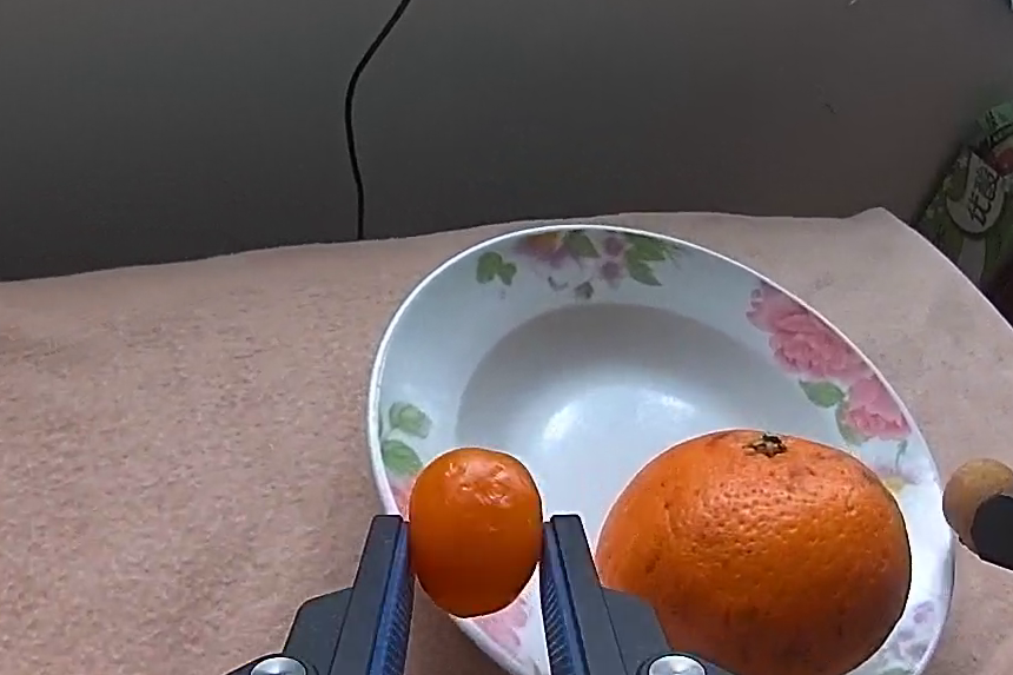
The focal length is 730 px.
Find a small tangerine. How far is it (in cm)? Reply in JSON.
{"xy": [475, 533], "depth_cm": 11.1}
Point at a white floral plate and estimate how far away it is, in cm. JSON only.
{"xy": [775, 303], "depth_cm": 24.6}
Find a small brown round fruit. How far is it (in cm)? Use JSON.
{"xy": [978, 491], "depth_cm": 15.6}
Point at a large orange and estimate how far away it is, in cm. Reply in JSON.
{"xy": [754, 558], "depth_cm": 12.4}
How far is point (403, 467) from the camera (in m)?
0.17
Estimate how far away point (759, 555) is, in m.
0.12
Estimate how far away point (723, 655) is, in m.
0.13
